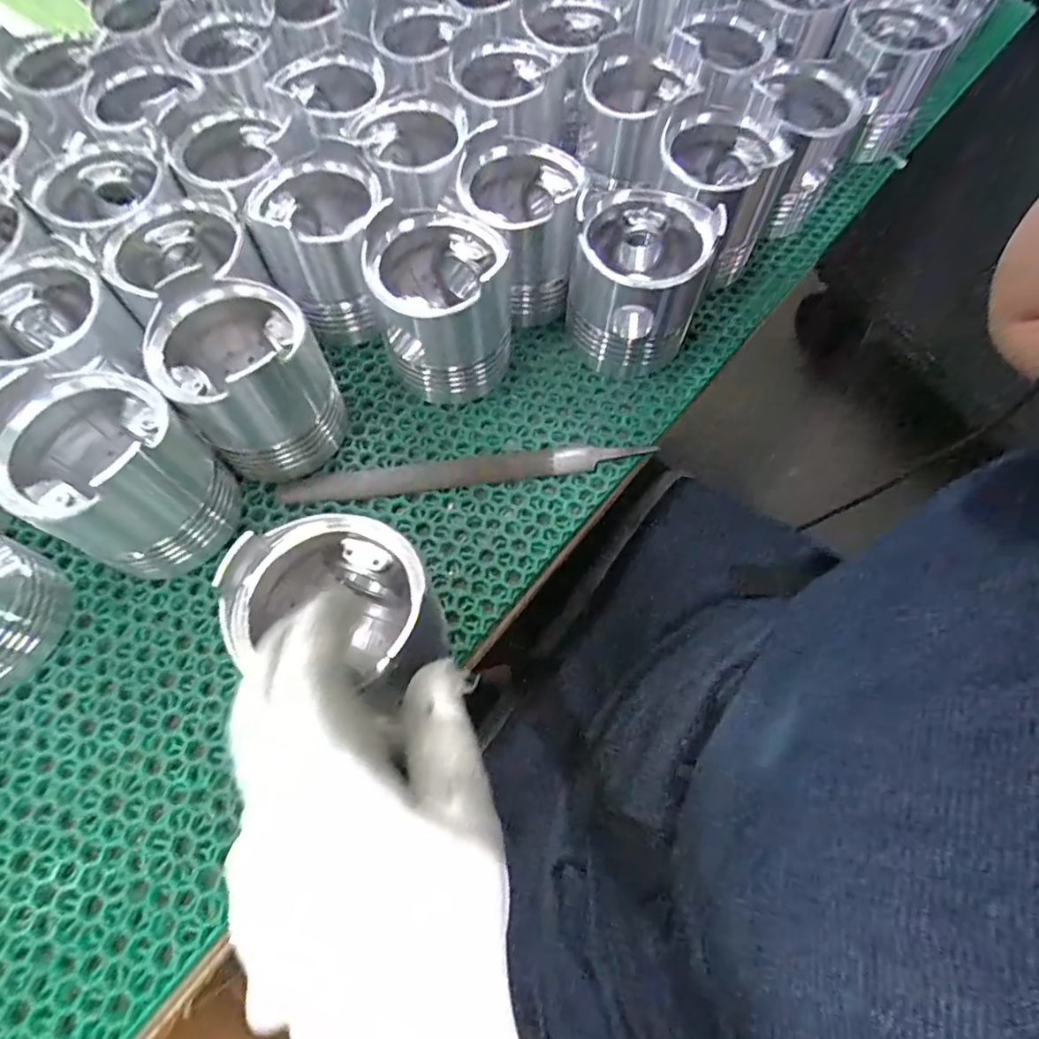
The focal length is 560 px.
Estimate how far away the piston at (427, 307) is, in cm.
36.1
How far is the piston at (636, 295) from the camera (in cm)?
37.5
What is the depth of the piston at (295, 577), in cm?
27.3
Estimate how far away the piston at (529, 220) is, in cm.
39.3
